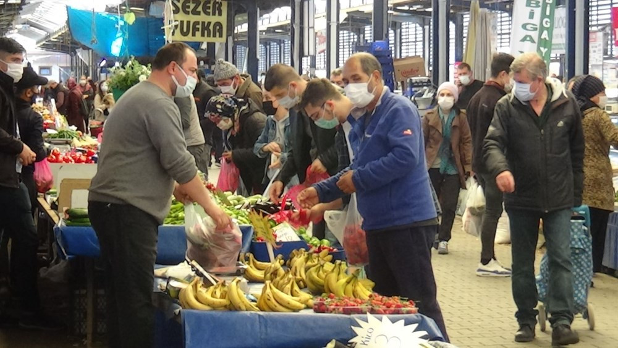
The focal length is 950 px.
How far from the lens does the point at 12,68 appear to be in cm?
665

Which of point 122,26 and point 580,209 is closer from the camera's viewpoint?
point 580,209

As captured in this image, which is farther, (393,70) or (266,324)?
(393,70)

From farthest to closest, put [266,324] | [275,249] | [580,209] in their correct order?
[580,209], [275,249], [266,324]

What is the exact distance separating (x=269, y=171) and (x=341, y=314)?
12.2 ft

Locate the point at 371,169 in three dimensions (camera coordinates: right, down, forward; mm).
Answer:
(301, -24, 4555)

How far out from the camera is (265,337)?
388cm

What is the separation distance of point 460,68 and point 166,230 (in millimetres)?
7255

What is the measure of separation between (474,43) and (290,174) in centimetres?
884

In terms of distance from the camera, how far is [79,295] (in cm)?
655

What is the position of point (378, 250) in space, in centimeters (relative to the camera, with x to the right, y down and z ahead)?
(35, 39, 484)

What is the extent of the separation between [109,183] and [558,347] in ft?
10.6

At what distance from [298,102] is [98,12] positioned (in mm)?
15939

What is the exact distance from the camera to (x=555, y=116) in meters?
5.96

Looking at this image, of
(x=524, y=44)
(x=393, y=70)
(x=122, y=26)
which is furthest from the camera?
(x=122, y=26)

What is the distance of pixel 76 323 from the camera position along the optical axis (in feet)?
21.9

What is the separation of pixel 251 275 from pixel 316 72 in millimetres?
20294

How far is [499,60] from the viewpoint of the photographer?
852cm

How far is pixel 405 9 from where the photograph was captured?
25922 millimetres

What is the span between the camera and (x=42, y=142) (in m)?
7.52

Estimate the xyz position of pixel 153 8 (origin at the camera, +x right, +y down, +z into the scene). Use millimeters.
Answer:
(-3951, -4195, 24141)

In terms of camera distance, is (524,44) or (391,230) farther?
(524,44)

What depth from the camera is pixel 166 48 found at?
15.8ft
